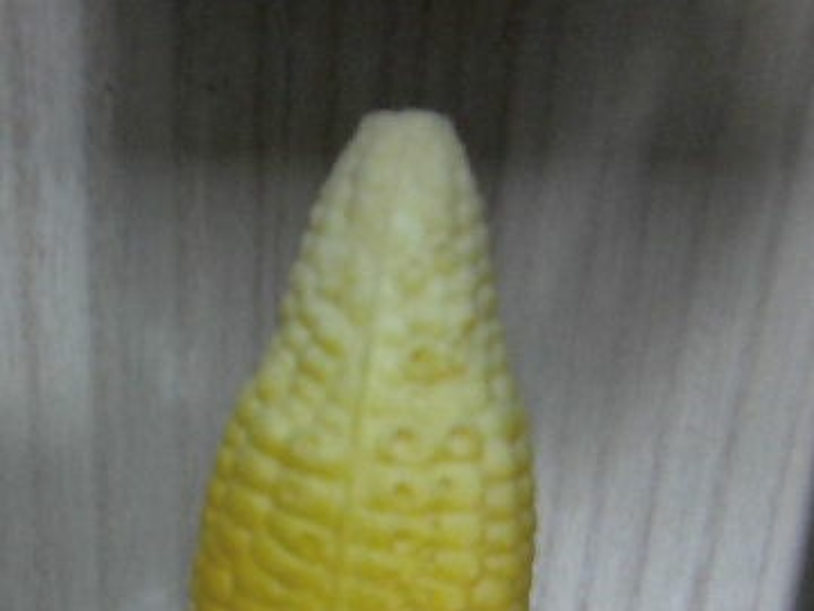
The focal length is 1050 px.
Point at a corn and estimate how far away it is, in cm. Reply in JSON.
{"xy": [367, 546], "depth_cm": 11.4}
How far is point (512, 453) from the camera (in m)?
0.117
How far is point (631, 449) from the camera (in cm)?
17.1
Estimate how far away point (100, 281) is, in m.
0.153
